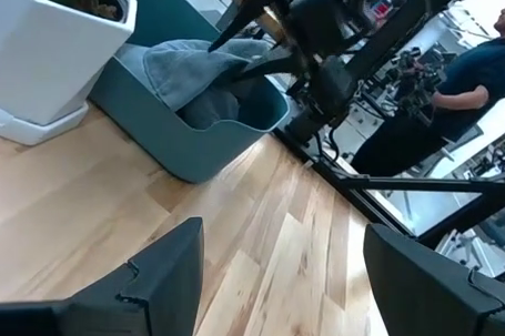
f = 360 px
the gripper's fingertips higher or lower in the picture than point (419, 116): lower
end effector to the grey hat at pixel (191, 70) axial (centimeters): 34
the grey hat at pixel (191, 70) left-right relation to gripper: left
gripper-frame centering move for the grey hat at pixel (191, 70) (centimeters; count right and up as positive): -10, 3
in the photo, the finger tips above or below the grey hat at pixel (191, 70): below
